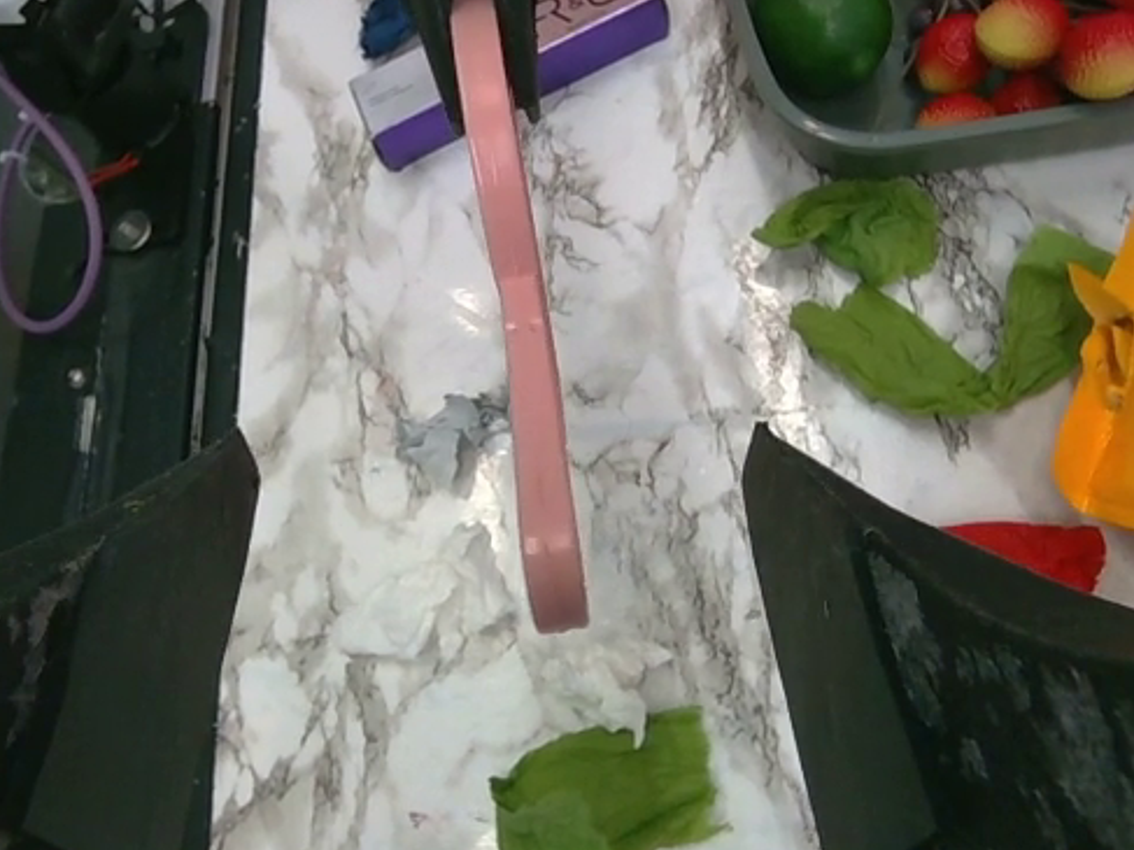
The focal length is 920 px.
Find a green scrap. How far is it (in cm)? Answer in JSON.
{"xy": [587, 804], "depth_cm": 39.6}
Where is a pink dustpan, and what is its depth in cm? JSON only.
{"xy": [536, 411], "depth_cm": 16.1}
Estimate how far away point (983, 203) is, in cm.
46.6
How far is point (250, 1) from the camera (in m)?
0.665
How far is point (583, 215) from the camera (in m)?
0.522
